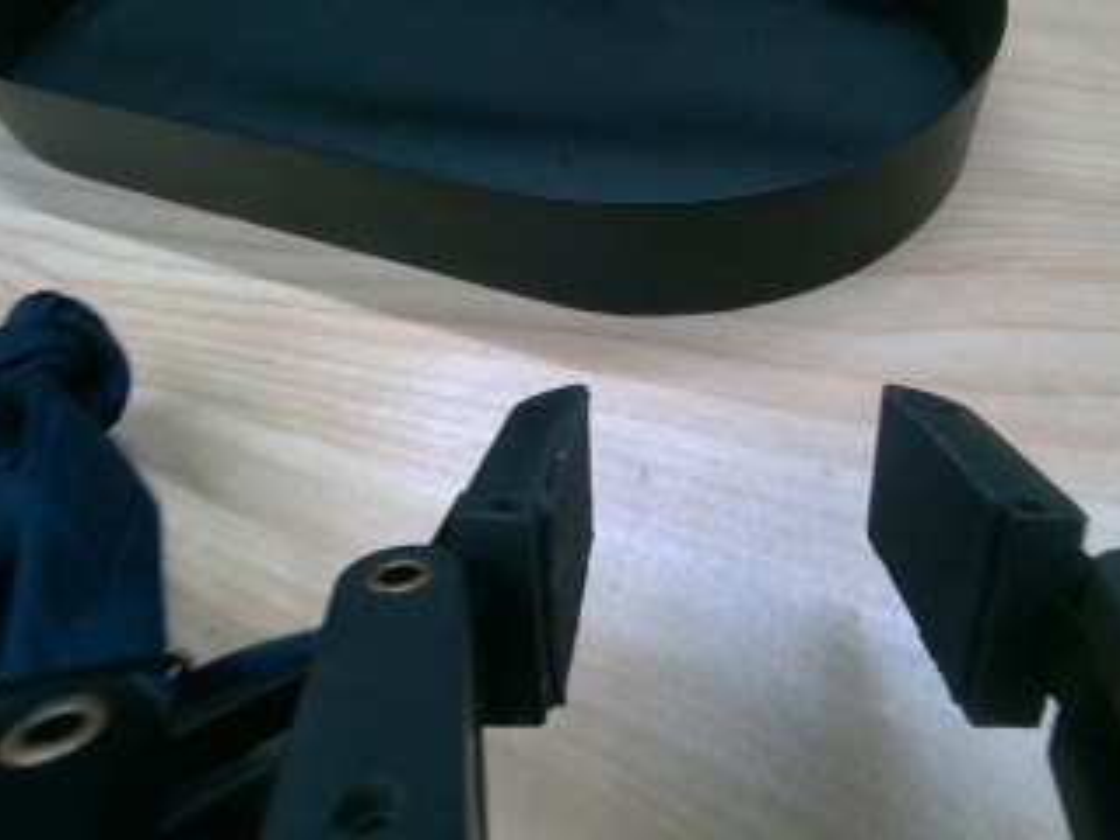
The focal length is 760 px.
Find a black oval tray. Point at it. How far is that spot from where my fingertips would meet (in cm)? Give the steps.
Where the fingertips would meet: at (730, 478), depth ≈ 11.2 cm
Black oval tray: at (614, 155), depth ≈ 19.0 cm
Forward = object depth - fingertip depth = 19.0 - 11.2 = 7.8 cm
Right of the fingertips ≈ -2.3 cm
Down from the fingertips ≈ -7.5 cm
Distance = √(forward² + right² + down²) = √(7.8² + (-2.3)² + (-7.5)²) = 11.1 cm
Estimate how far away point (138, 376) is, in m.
0.161
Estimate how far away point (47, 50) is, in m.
0.242
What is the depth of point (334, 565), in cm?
13.3
